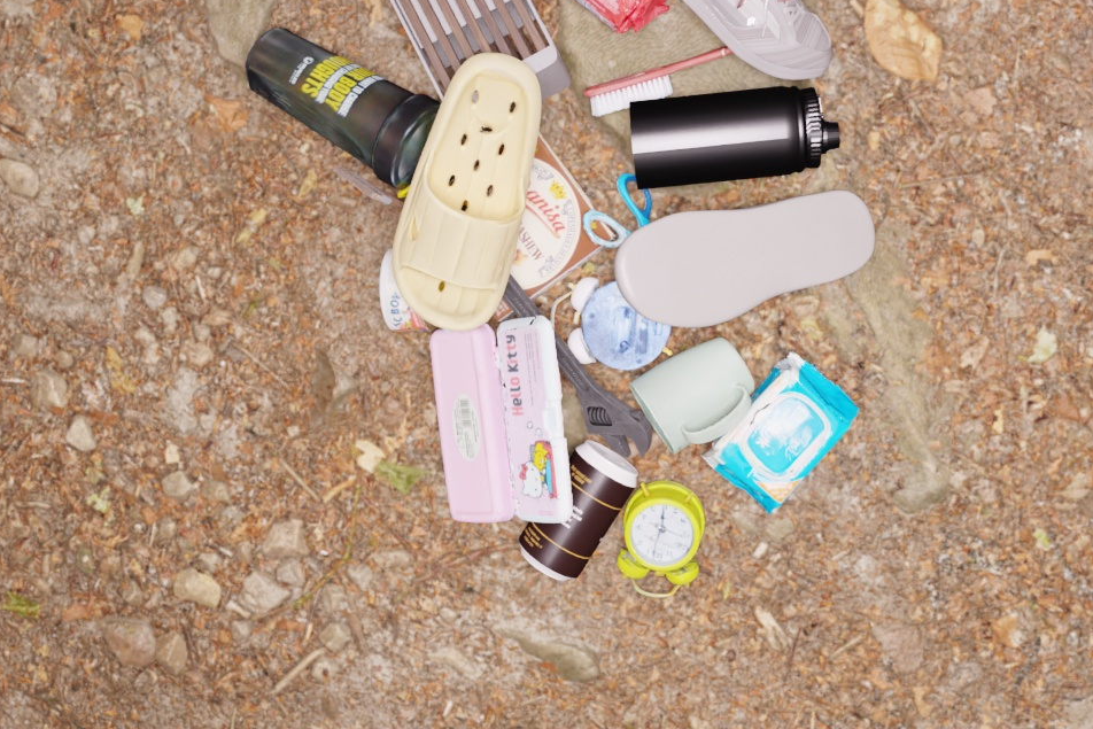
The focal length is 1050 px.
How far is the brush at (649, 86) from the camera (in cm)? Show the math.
Opposite edges: (585, 96), (732, 52)
Physical span parallel to the image plane ≈ 15.3 cm
Span in pixels = √((732 − 585)² + (96 − 52)²) = 153 px
Distance from the camera = focal length × physical span ÷ span in pixels = 1050 × 15.3 ÷ 153 = 105.0 cm
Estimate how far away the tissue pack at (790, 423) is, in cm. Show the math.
Opposite edges: (827, 378), (740, 488)
Physical span parallel to the image plane ≈ 13.8 cm
Span in pixels = √((827 − 740)² + (488 − 378)²) = 140 px
Distance from the camera = focal length × physical span ÷ span in pixels = 1050 × 13.8 ÷ 140 = 103.5 cm
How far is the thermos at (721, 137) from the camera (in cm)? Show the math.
Opposite edges: (631, 145), (837, 124)
Physical span parallel to the image plane ≈ 20.1 cm
Span in pixels = √((837 − 631)² + (145 − 124)²) = 207 px
Distance from the camera = focal length × physical span ÷ span in pixels = 1050 × 20.1 ÷ 207 = 102.0 cm
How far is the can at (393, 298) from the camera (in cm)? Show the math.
Opposite edges: (388, 249), (427, 330)
Physical span parallel to the image plane ≈ 9.0 cm
Span in pixels = √((427 − 388)² + (330 − 249)²) = 90 px
Distance from the camera = focal length × physical span ÷ span in pixels = 1050 × 9.0 ÷ 90 = 105.0 cm
